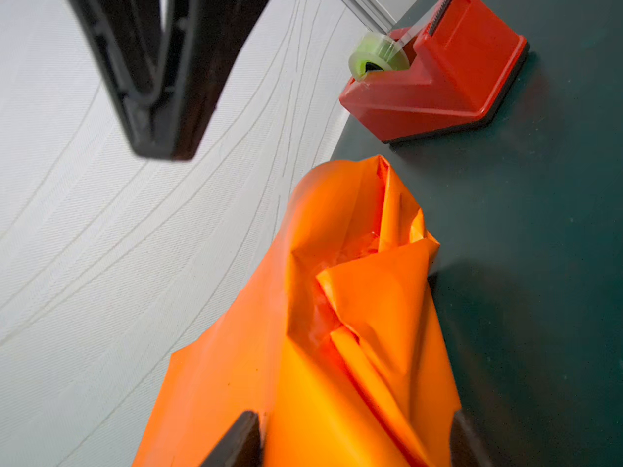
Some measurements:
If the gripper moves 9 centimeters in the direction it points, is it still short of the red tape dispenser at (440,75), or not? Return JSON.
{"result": true}
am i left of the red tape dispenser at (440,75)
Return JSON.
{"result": true}
